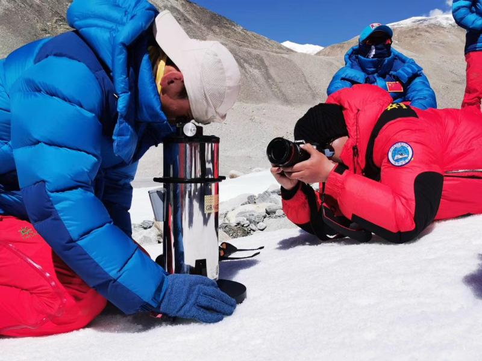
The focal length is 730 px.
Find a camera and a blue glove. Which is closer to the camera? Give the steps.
Camera: at (286, 152), depth ≈ 205.7 cm
Blue glove: at (196, 299), depth ≈ 169.8 cm
Depths: 169.8 < 205.7
Answer: blue glove
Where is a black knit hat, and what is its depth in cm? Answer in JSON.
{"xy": [321, 124], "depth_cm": 227.6}
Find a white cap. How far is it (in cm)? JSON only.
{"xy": [200, 69], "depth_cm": 173.2}
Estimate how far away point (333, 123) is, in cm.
226.9
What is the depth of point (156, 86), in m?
1.730
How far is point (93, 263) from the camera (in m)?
1.625
